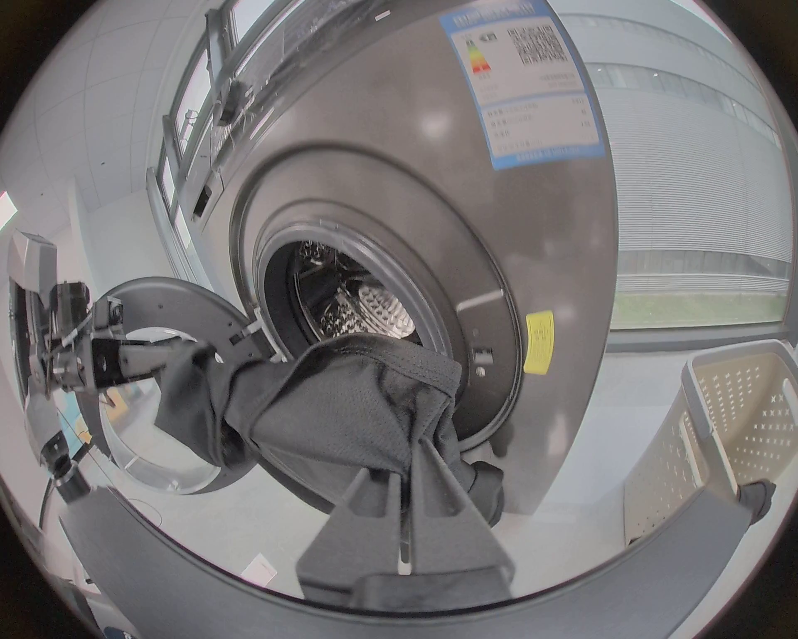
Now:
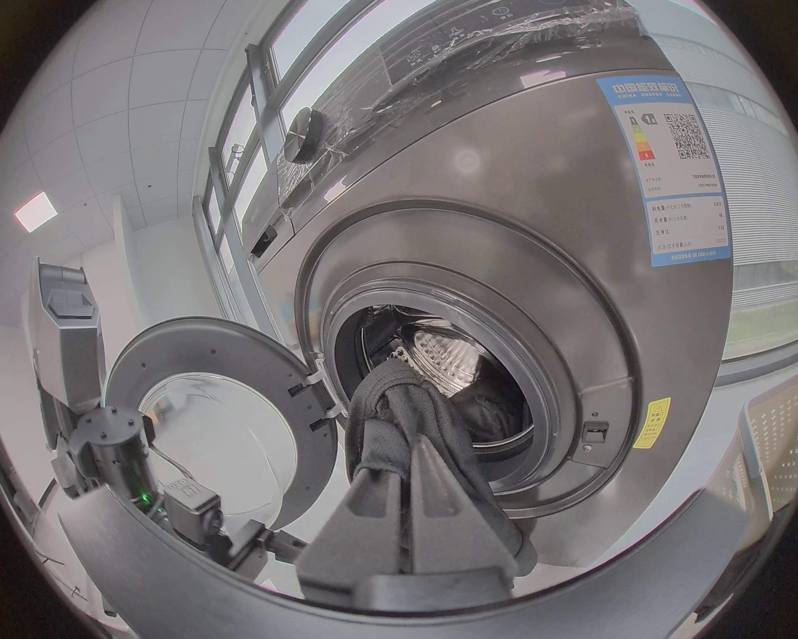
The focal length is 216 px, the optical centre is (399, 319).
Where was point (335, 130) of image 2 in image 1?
[247, 96]
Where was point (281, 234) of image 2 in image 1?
[214, 191]
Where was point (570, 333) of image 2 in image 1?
[435, 247]
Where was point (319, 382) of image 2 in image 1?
[259, 331]
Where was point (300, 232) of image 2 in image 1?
[228, 187]
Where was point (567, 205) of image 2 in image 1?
[412, 129]
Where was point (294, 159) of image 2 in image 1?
[219, 123]
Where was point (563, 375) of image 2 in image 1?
[440, 292]
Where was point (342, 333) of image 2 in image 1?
[270, 278]
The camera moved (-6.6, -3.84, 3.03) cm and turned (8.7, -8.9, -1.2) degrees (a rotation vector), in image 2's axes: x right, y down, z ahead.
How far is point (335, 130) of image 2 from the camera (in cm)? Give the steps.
In image 1: (247, 96)
Lens distortion: too large to triangulate
Estimated depth: about 14.7 cm
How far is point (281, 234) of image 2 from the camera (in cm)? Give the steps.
In image 1: (214, 191)
Lens distortion: too large to triangulate
Estimated depth: about 26.3 cm
